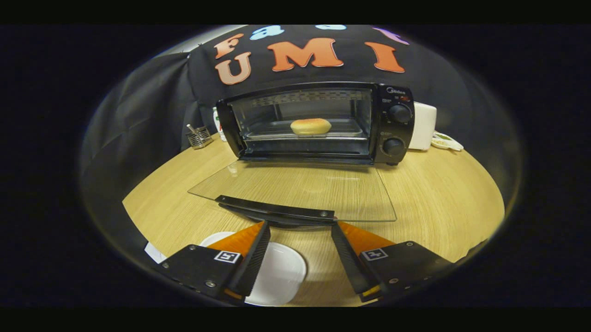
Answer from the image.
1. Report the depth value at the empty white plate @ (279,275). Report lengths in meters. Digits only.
0.123
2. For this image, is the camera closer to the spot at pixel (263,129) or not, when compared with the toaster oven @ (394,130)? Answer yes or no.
No.
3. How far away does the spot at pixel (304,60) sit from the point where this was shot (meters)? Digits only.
0.568
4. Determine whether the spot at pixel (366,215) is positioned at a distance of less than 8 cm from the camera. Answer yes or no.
No.
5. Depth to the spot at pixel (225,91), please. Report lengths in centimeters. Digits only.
79.7
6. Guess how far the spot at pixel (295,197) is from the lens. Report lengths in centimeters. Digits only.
22.8
